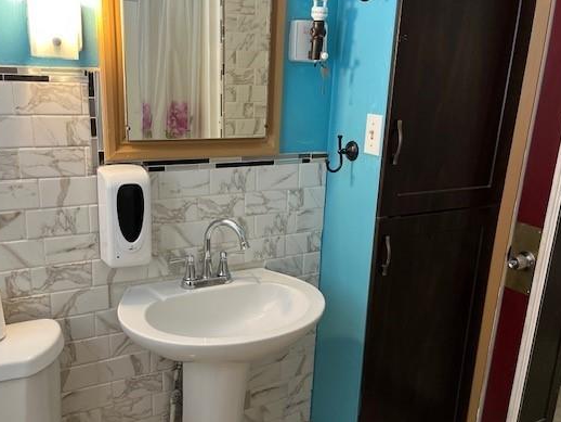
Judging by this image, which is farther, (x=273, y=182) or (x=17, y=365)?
(x=273, y=182)

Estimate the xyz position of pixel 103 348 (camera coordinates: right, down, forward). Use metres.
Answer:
(-0.54, 0.42, 1.55)

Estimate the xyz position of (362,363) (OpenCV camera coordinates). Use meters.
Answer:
(0.27, 0.50, 1.68)

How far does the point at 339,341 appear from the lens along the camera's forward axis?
1.79 metres

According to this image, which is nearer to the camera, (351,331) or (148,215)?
(148,215)

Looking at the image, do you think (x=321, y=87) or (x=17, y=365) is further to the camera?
(x=321, y=87)

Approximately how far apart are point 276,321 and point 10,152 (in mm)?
889

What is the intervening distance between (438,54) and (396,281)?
703mm

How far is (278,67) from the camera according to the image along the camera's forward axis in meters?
1.64

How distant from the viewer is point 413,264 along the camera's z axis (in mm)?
1689

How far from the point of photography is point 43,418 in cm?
132

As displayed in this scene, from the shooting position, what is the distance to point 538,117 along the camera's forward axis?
5.58 ft

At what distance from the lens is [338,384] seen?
181 centimetres

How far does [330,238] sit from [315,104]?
1.51 ft

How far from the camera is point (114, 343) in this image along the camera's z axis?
61.7 inches

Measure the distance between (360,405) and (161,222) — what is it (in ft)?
2.92

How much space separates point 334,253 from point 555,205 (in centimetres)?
72

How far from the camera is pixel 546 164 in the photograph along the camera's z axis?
1.69m

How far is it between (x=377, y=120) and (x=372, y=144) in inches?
2.9

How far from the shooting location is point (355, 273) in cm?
168

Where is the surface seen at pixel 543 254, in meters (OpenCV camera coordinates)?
(0.87, 0.14, 1.73)
